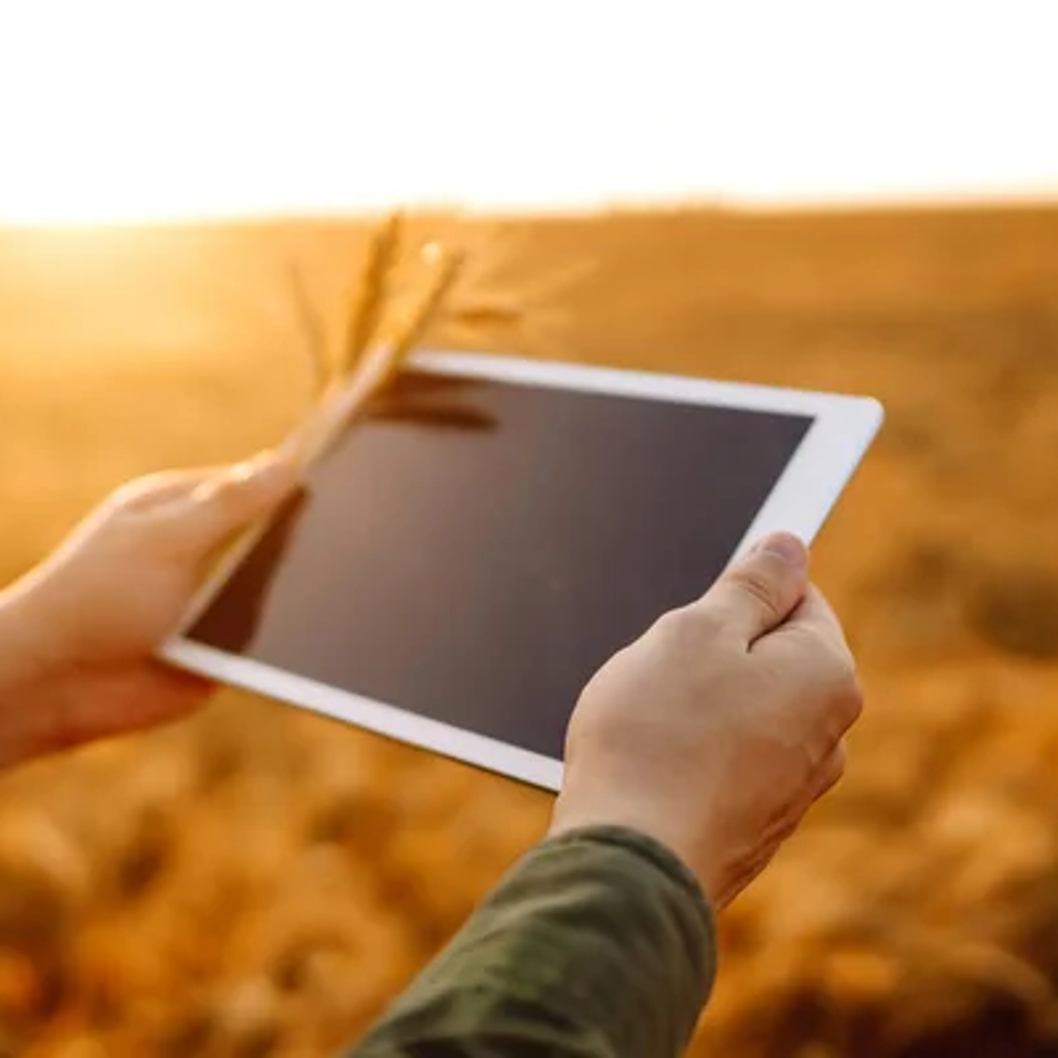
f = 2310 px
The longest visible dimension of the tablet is 10.2 inches.
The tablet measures 6.1 inches across.
